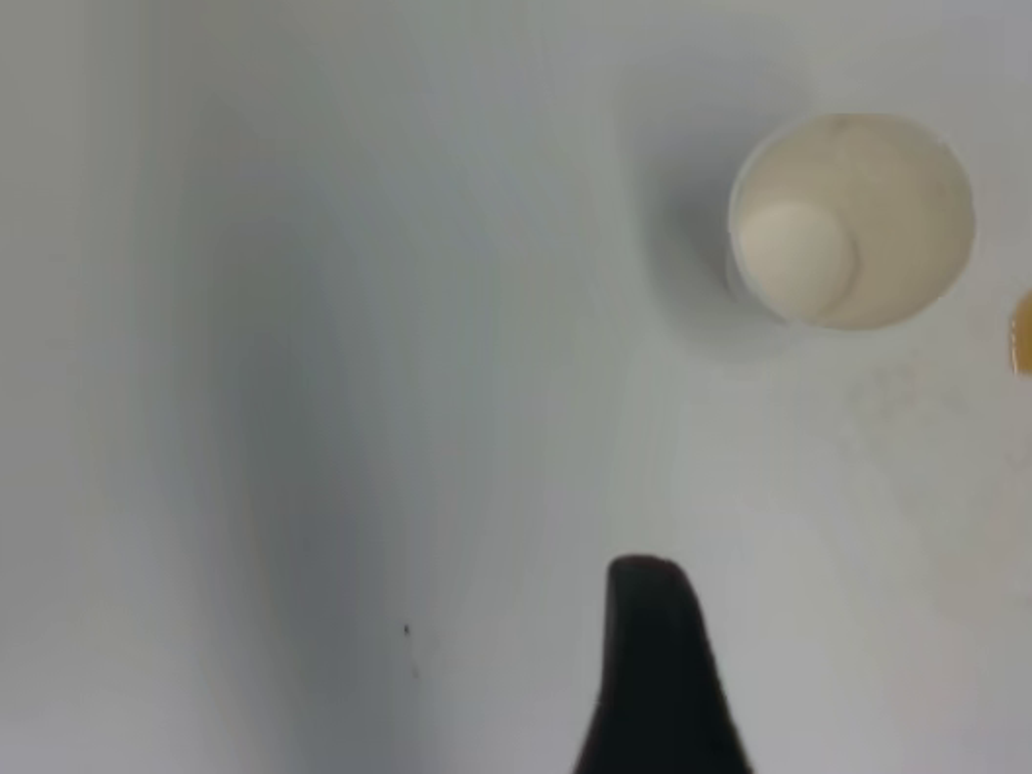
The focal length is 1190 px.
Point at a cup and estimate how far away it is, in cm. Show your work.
Position in the image: (853, 215)
Opposite edges: (851, 114), (851, 329)
Span in the image = 329 - 114 = 215 px
Actual span ~ 9.3 cm
Depth = focal length * actual span / span in the image = 1190 * 9.3 / 215 = 51.5 cm
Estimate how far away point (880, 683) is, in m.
0.546
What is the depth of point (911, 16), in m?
0.562
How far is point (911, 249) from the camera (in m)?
0.512
